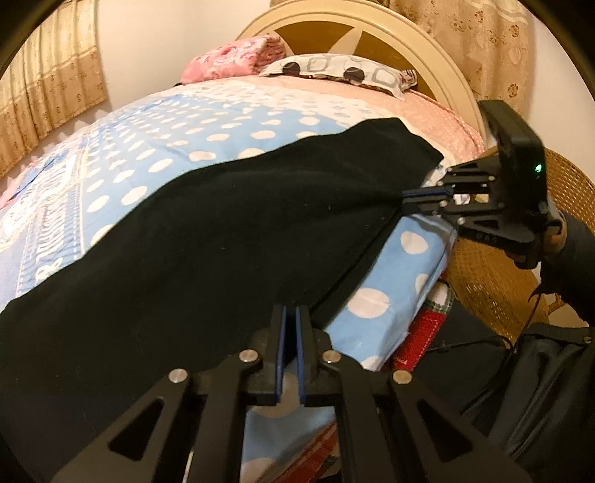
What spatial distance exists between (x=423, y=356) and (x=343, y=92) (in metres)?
0.687

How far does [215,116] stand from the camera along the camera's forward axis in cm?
36.0

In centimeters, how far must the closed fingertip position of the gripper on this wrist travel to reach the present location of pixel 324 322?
2.5

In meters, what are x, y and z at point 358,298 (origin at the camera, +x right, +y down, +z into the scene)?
(0.048, 0.032, 0.156)

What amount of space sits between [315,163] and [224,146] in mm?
126

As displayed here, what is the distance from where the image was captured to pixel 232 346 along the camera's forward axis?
116 mm

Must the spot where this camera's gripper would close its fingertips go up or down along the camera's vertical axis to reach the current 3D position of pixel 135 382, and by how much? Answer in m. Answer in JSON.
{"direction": "down", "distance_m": 0.038}

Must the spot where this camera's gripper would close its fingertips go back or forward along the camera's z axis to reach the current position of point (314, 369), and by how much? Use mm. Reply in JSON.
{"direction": "back", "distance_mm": 59}

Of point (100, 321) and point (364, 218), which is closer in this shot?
point (100, 321)

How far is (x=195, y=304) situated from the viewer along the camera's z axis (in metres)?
0.123

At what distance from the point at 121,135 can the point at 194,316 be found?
1.716 ft

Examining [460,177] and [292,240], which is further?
[460,177]

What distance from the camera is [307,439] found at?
0.095 m

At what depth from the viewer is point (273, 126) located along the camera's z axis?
0.995 ft

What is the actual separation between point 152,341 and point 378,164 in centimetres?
27.4

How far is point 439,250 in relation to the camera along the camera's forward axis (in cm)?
19.6

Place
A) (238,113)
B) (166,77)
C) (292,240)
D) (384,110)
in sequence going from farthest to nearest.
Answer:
(166,77) > (384,110) > (238,113) > (292,240)

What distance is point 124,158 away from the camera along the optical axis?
27.6cm

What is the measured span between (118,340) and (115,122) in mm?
825

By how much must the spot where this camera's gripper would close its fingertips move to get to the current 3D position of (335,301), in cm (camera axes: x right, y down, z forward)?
(3.0, -0.3, 1.8)

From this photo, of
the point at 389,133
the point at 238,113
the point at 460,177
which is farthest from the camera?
the point at 238,113

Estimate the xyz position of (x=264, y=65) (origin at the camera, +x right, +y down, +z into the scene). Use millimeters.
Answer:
(-140, -1001, 896)

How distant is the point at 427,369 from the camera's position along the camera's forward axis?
0.564 feet

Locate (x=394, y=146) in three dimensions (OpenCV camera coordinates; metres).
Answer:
(0.145, -0.152, 0.270)

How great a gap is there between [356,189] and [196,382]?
0.633 ft

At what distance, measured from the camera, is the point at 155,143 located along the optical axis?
29.2 cm

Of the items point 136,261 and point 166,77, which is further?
point 166,77
